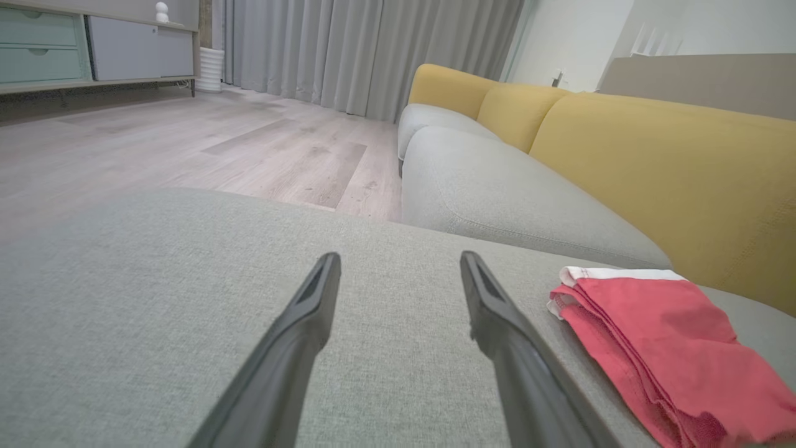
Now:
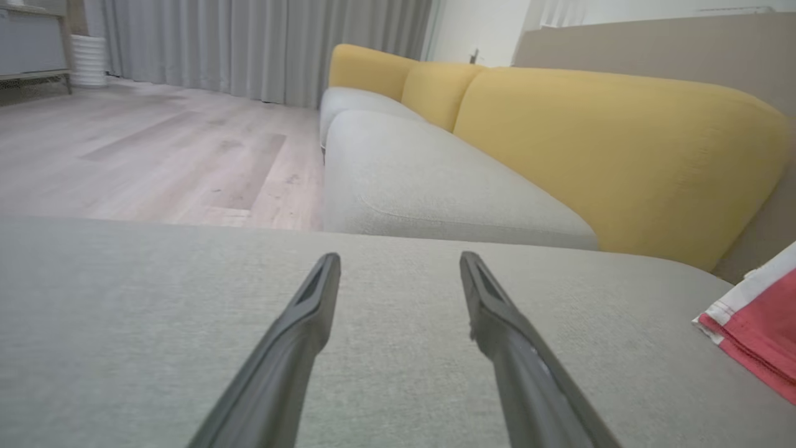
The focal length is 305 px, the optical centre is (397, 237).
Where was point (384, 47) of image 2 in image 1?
[465, 68]
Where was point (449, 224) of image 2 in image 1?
[525, 237]
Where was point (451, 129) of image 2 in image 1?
[527, 150]
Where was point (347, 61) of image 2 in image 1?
[429, 80]
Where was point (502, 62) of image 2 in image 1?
[586, 87]
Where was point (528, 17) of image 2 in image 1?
[618, 44]
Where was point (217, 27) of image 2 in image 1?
[316, 46]
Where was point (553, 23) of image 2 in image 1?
[646, 52]
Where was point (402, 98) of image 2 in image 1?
[478, 117]
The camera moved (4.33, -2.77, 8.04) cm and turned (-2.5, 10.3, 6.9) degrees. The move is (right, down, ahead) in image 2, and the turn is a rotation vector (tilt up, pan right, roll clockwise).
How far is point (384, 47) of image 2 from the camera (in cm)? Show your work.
In image 1: (465, 68)
Lens distortion: small
With the camera's turn undone = (465, 68) rotated by (2.5, -10.3, -6.9) degrees = (389, 50)
Shift in x = 389 - 384 = 5 px, too small to triangulate
Depth by eye ~ 308.6 cm
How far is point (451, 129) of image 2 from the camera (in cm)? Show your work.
In image 1: (527, 150)
Lens distortion: small
With the camera's turn undone = (527, 150) rotated by (2.5, -10.3, -6.9) degrees = (456, 129)
Shift in x = 456 - 451 = 5 px, too small to triangulate
Depth by eye ~ 158.8 cm
